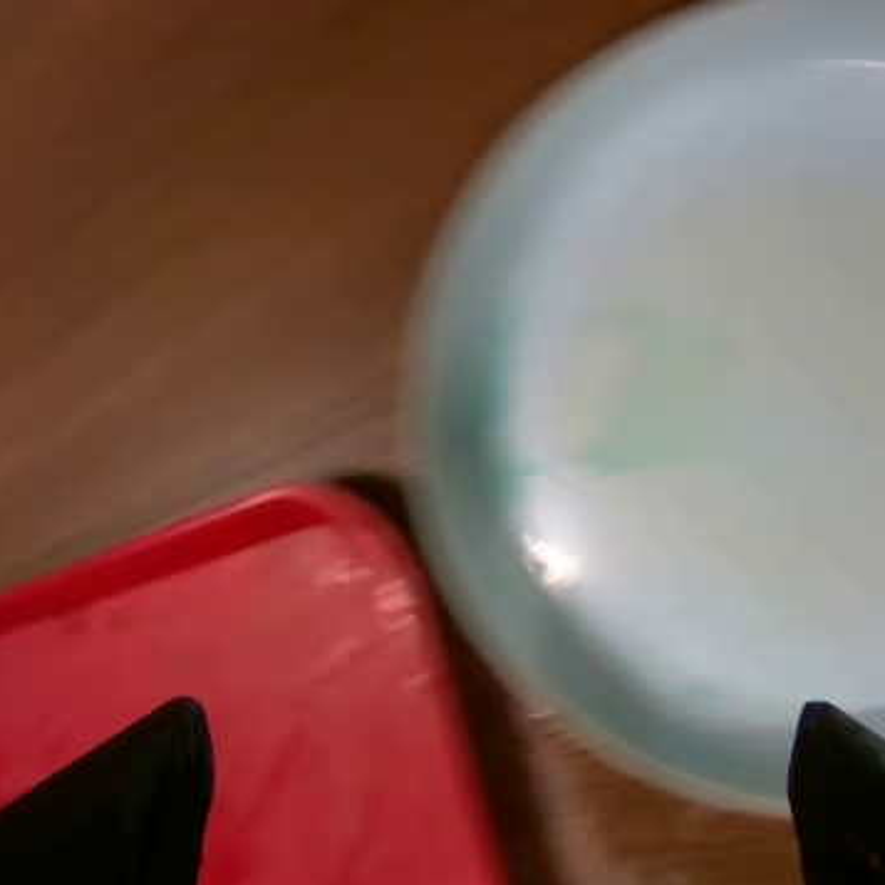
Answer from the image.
How far laterally do the gripper fingers have to travel to be aligned with the white plate located at [858, 380]? -> 87 mm to the right, approximately.
In the tool frame, what's the up-or-down component of the offset to the white plate located at [858, 380] from the tool axis? -> Moving 3 mm up aligns it.
Does the TCP fall short of the white plate located at [858, 380] after 46 mm along its heading? Reply YES or NO. -> YES
